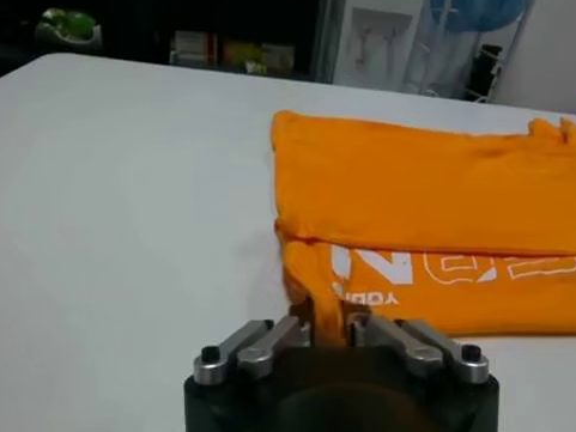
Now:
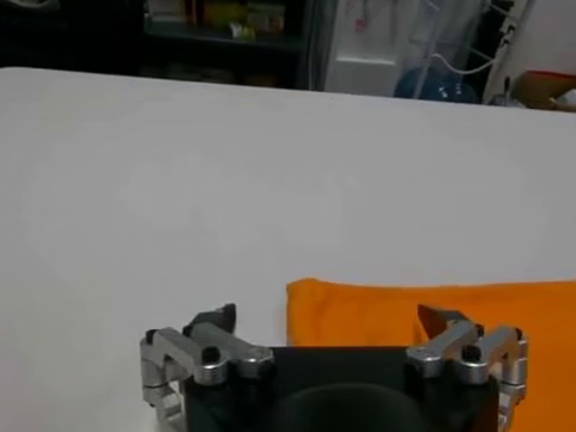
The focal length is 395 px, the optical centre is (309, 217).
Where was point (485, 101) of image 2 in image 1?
hidden
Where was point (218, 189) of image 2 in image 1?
[201, 122]
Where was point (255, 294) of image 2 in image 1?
[214, 170]
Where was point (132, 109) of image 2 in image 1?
[147, 80]
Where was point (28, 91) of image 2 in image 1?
[74, 66]
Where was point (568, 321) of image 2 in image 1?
[437, 201]
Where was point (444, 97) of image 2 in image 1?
hidden
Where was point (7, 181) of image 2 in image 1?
[57, 108]
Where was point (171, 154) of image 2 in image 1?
[171, 104]
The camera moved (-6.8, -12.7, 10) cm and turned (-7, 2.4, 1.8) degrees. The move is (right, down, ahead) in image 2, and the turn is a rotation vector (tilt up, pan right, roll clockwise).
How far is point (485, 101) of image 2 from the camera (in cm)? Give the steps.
In image 1: hidden, so can't triangulate
Depth ≈ 170.4 cm
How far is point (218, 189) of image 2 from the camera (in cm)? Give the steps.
In image 1: (201, 122)
Lens distortion: small
Corrected for the turn = (201, 122) rotated by (7, -2.4, -1.8) degrees = (175, 71)
Shift in y = 71 − 189 = -118 px
Pixels from centre = 71 − 217 = -146 px
Depth = (focal length × move down − pixels from centre × move ahead) ÷ shift = (395 × (-12.7) − (-146) × 10) ÷ (-118) = (-5016.5 − (-1460)) ÷ (-118) = -3556.5 ÷ (-118) = 30.1 cm
